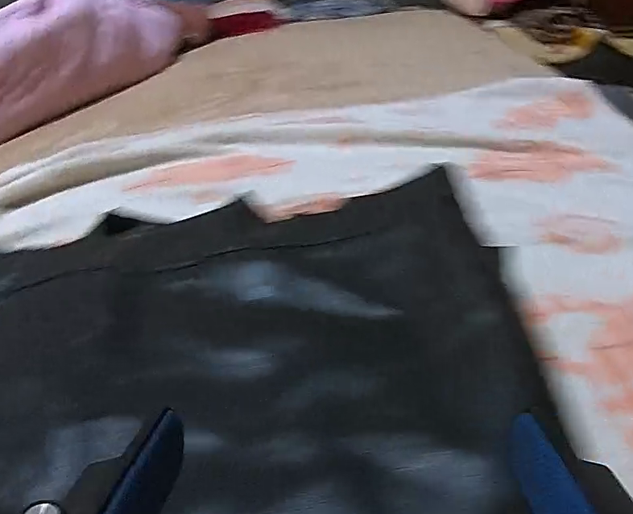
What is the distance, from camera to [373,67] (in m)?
0.86

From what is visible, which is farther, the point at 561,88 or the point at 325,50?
the point at 325,50

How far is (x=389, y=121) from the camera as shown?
0.57m

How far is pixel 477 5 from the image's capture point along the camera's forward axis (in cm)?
135.4

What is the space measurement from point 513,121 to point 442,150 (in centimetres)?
12.8

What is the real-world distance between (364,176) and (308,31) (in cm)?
109.3

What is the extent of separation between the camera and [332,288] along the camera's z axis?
24.4 centimetres

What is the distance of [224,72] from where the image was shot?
102.0cm

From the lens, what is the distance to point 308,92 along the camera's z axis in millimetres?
757

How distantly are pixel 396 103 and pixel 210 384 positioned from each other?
0.54 m

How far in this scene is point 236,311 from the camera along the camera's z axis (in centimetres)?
24.0

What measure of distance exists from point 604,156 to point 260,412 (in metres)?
0.42

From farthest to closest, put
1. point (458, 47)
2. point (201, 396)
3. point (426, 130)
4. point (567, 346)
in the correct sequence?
point (458, 47)
point (426, 130)
point (567, 346)
point (201, 396)

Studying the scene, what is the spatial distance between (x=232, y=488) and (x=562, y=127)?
507mm

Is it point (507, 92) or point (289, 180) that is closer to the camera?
point (289, 180)

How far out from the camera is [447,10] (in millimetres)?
1690

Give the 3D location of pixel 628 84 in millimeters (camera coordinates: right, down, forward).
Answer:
(991, -574, 1296)

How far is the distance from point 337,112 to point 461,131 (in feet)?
0.62

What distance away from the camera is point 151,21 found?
46.67 inches

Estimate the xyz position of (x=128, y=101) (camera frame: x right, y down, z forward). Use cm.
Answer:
(-38.7, -32.0, 93.0)

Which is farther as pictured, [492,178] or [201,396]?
[492,178]

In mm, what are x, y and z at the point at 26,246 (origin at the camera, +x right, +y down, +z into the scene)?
(-290, -15, 433)

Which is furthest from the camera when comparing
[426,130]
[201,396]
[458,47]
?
[458,47]
